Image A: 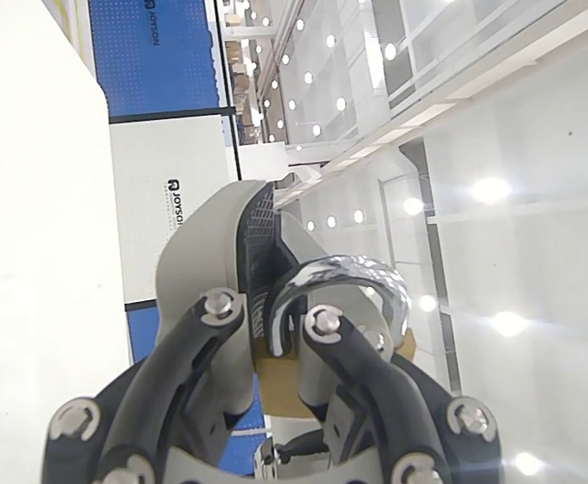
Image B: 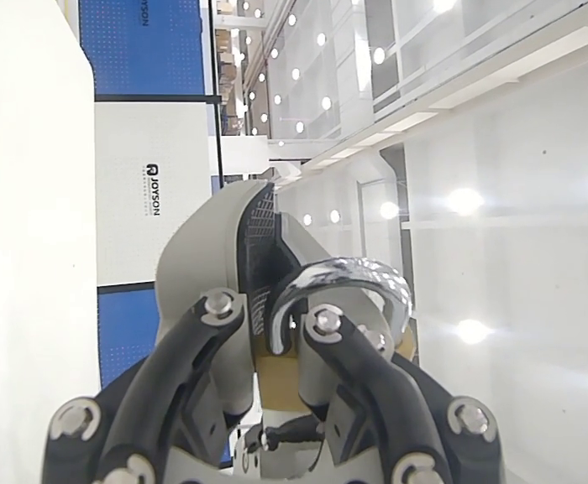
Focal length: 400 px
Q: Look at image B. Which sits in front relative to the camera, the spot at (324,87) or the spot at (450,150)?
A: The spot at (450,150)
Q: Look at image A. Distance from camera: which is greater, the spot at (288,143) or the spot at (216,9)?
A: The spot at (288,143)
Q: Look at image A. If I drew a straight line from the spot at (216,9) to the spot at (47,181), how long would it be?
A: Approx. 3.45 metres
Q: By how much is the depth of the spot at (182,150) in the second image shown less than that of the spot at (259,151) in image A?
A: 6.32 metres
